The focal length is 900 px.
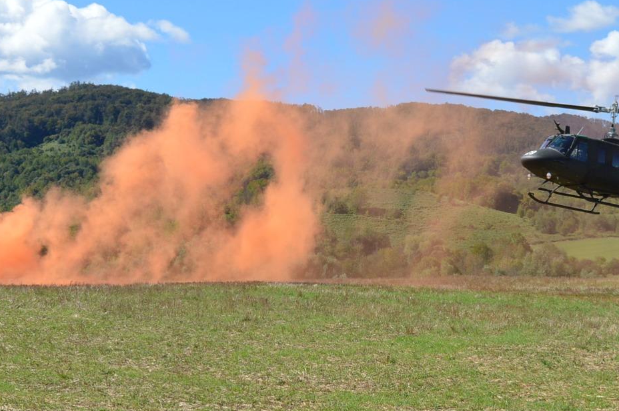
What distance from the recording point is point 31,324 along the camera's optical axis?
30027mm

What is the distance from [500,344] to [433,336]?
2449 millimetres

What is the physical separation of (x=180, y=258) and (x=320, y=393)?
48.5 m

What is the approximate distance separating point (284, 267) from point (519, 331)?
43450 millimetres

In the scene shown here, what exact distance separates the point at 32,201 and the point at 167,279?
11.5 meters

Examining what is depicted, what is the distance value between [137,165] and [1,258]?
38.2 ft

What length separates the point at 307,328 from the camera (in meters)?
29.8

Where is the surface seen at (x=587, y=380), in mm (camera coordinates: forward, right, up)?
(21975, 6980, -4385)

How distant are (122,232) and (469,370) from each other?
47168 mm

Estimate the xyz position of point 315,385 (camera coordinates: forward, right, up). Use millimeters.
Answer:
(21402, 166, -4303)

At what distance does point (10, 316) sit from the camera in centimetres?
3183

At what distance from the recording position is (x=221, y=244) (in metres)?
69.3

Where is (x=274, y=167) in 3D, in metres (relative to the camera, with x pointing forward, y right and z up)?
(72.42, -2.73, 3.02)

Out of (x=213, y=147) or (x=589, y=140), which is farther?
(x=213, y=147)

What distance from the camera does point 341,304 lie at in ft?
118

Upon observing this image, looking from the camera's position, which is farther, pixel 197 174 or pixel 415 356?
pixel 197 174

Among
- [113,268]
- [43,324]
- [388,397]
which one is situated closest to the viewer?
[388,397]

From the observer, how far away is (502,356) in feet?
81.5

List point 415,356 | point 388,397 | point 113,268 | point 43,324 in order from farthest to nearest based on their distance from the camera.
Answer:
point 113,268 > point 43,324 > point 415,356 > point 388,397

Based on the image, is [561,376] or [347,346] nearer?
[561,376]

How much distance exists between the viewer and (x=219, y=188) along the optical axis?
68.6 meters

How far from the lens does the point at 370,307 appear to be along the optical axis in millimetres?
34482

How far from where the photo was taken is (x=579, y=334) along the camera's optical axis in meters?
27.8
